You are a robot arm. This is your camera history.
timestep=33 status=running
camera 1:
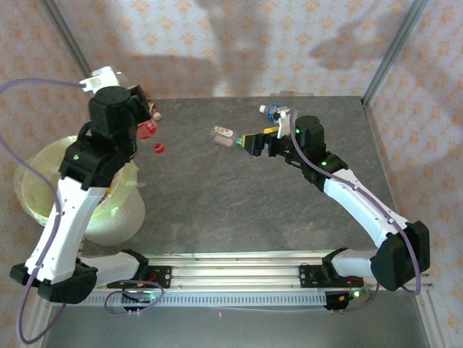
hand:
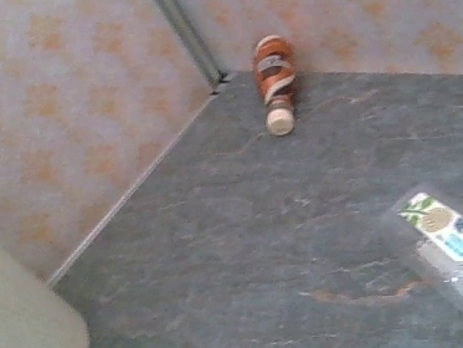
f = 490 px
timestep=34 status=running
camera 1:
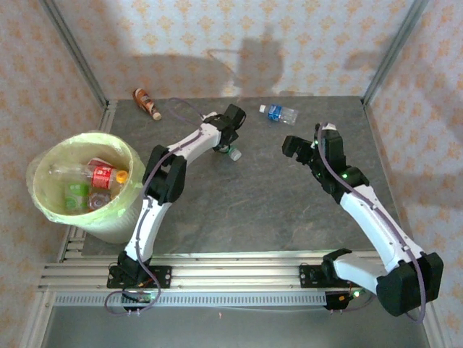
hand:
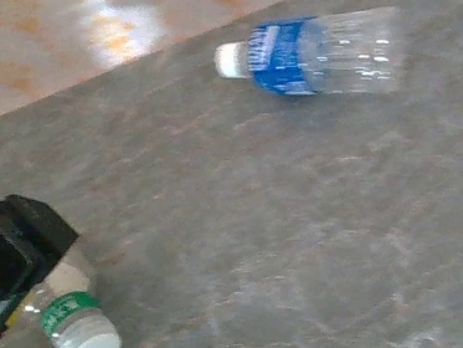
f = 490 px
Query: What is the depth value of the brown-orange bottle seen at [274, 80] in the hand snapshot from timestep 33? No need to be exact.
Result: Approximately 65 cm.
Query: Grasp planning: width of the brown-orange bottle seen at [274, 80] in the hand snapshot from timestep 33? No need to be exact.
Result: Approximately 5 cm.
